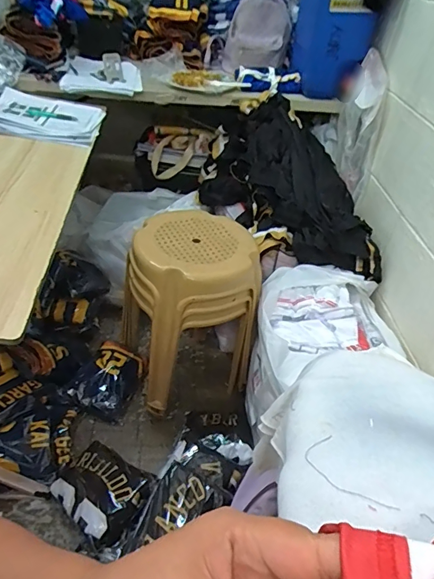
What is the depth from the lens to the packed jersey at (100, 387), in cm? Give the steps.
Edge pixels: (126, 349), (88, 413)
Physical size across the view ≈ 22.9 cm
Size in the image = √((126 − 88)² + (413 − 349)²) = 74 px
Focal length ≈ 420 px
Distance = focal length × physical size / size in the image = 420 × 22.9 / 74 = 130.0 cm
